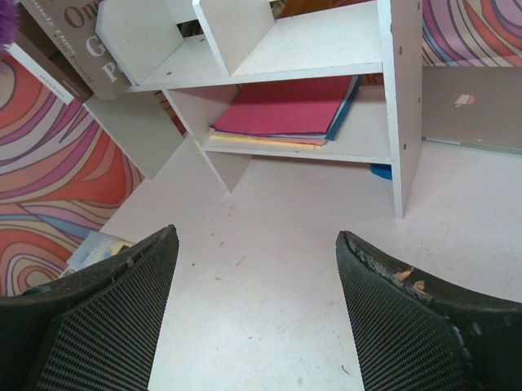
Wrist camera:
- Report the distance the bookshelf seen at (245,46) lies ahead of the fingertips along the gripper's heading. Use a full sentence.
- The along-axis distance from the fingertips to the bookshelf seen at (245,46) works out to 33.4 cm.
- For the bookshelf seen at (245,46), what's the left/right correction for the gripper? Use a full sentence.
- The sideways correction needed to align the end effector with the bookshelf seen at (245,46) is 2.0 cm left.
